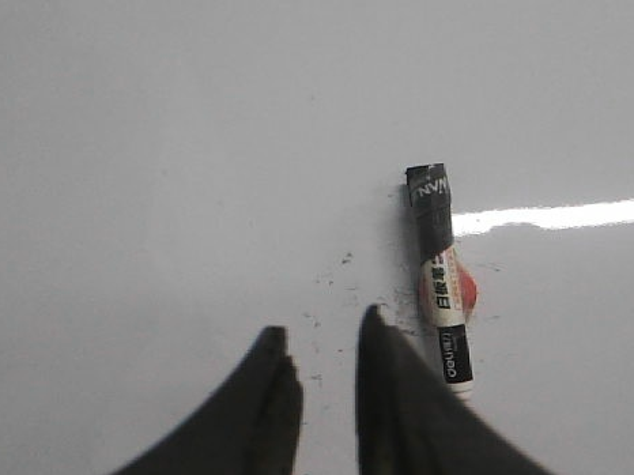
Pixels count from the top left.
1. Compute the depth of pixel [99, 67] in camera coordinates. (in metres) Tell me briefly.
The camera is 0.383 meters from pixel [99, 67].
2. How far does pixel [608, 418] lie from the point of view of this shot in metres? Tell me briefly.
I'd say 0.347 meters.
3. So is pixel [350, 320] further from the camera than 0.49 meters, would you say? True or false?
False.
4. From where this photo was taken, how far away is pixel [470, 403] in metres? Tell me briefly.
That's 0.354 meters.
